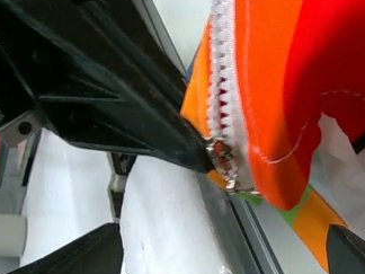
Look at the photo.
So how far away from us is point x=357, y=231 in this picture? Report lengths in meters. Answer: 0.161 meters.
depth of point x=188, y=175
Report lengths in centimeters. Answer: 30.1 centimeters.
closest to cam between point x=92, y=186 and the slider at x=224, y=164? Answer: The slider at x=224, y=164.
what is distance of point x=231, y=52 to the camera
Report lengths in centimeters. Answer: 12.2 centimeters.
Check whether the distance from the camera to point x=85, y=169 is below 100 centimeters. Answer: Yes.
